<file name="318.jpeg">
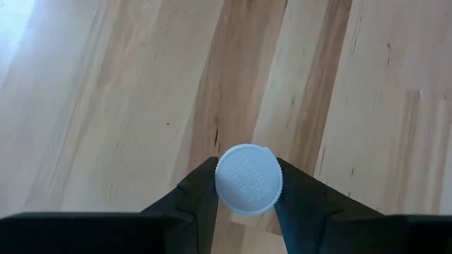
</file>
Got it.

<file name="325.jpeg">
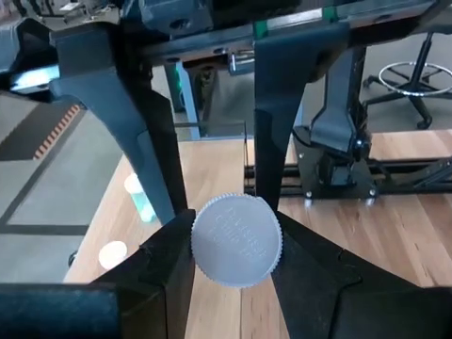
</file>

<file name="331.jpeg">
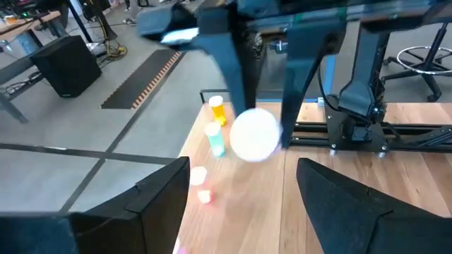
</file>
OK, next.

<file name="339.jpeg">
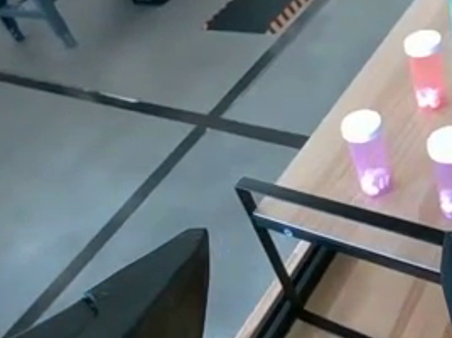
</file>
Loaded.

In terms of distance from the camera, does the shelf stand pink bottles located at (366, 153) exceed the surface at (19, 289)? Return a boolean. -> False
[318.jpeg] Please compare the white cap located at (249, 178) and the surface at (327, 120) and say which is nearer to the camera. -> white cap located at (249, 178)
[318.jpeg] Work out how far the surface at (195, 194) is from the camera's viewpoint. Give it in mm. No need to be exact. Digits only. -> 69
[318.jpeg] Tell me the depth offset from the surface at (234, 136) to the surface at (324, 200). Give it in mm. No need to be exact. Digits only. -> -83
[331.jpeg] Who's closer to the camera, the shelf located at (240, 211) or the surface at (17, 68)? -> shelf located at (240, 211)
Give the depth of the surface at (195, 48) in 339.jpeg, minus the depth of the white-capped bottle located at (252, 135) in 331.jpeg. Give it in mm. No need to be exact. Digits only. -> 2816
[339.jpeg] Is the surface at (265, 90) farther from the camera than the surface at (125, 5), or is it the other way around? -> surface at (125, 5)
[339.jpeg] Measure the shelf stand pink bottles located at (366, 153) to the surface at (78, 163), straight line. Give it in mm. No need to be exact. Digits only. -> 2277
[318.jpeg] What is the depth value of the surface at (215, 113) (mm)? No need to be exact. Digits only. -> 151
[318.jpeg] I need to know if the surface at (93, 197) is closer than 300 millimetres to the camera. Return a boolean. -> True
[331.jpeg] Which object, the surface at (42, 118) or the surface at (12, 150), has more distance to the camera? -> surface at (42, 118)
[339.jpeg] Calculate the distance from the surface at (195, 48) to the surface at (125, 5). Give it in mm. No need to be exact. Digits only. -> 1024
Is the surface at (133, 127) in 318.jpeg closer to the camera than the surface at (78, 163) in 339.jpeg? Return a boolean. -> True
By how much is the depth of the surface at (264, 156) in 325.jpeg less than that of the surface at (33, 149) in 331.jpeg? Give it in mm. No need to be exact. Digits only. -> 2163
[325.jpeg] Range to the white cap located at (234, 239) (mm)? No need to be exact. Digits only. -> 86
